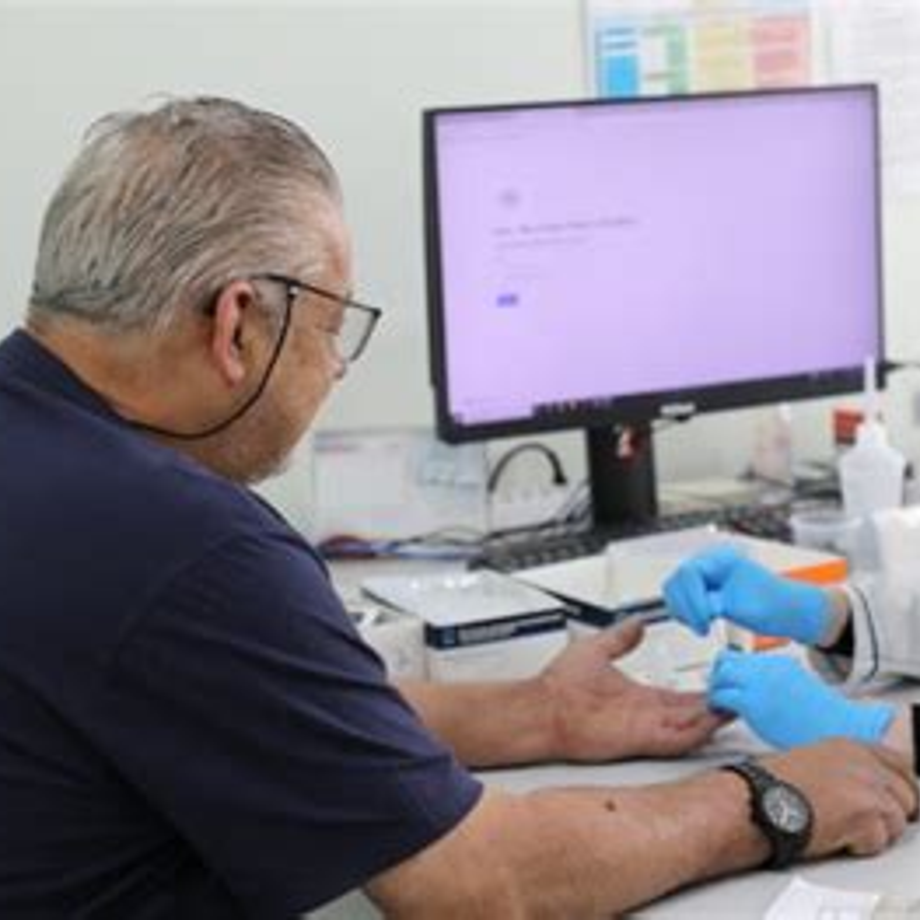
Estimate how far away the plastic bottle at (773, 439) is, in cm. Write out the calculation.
Endpoints: (781, 404), (775, 483)
Physical size ≈ 11.2 cm
Size in the image = √((781 − 775)² + (483 − 404)²) = 79 px
Focal length ≈ 1980 px
Distance from the camera = focal length × physical size ÷ size in the image = 1980 × 11.2 ÷ 79 = 280.7 cm
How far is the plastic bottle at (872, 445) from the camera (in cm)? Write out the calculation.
Endpoints: (871, 357), (871, 519)
Physical size ≈ 20.0 cm
Size in the image = 519 − 357 = 162 px
Distance from the camera = focal length × physical size ÷ size in the image = 1980 × 20.0 ÷ 162 = 244.4 cm
